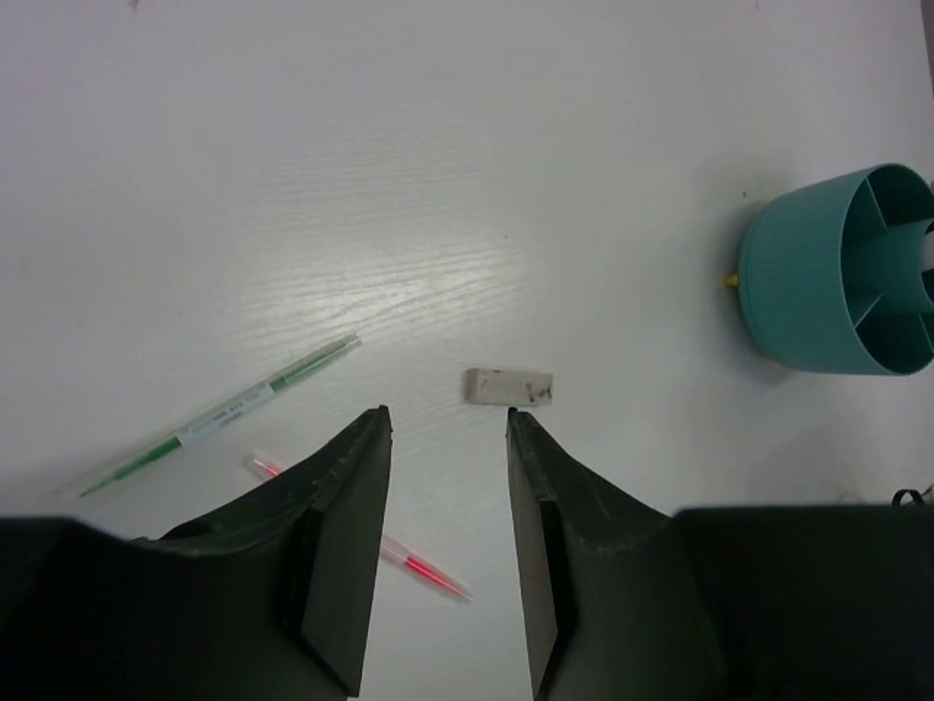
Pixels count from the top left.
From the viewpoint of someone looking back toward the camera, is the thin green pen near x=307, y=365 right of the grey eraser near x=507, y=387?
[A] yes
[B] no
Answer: [A] yes
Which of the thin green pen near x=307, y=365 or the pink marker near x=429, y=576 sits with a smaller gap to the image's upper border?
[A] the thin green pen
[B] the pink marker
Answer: [A] the thin green pen
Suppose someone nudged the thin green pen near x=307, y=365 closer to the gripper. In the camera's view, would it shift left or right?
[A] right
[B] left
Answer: [A] right
